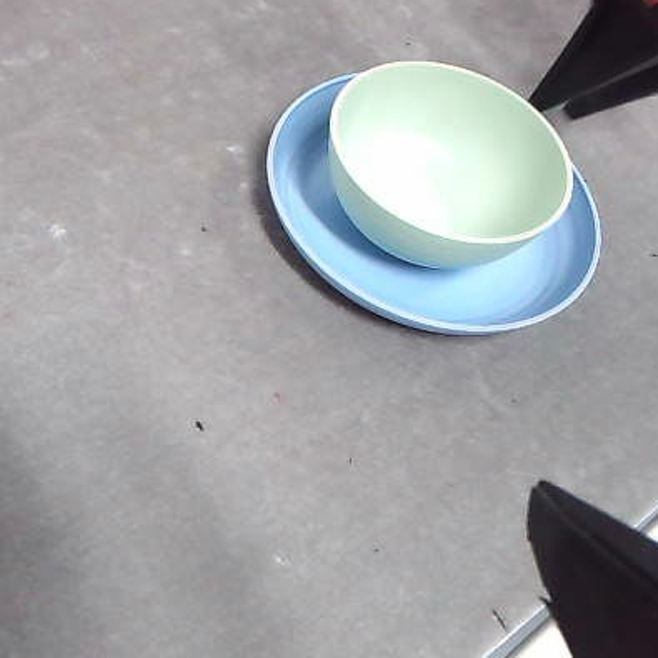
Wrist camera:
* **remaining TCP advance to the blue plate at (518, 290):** 0.308 m
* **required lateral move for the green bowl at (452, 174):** right
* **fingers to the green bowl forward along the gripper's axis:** 0.384 m
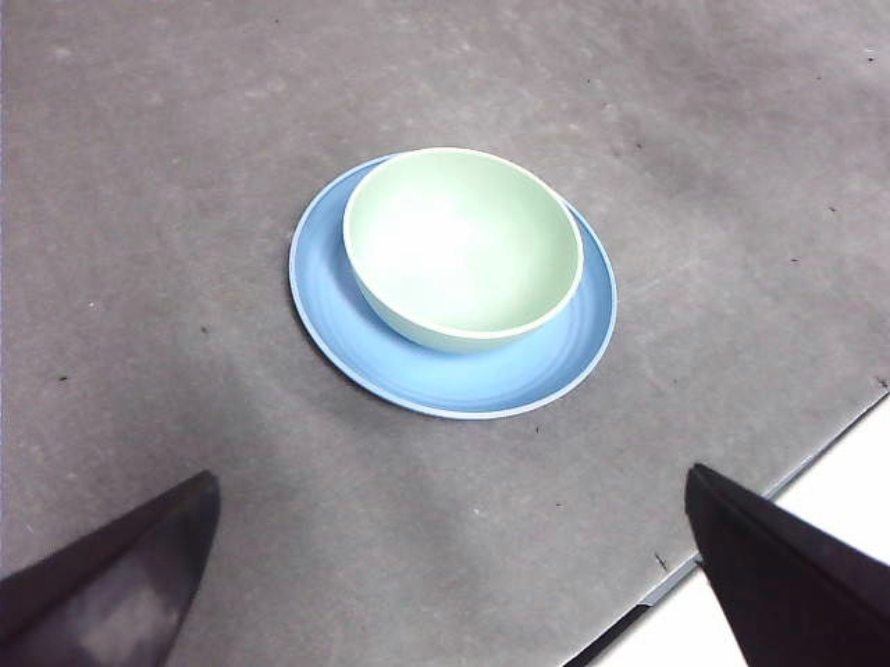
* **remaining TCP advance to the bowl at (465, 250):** 0.310 m
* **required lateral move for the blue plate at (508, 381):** right
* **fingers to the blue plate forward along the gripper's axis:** 0.233 m
